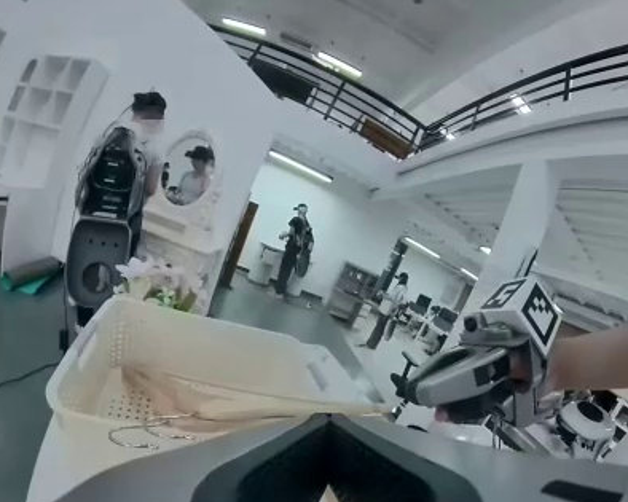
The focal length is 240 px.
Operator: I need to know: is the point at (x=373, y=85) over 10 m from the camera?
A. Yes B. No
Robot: B.
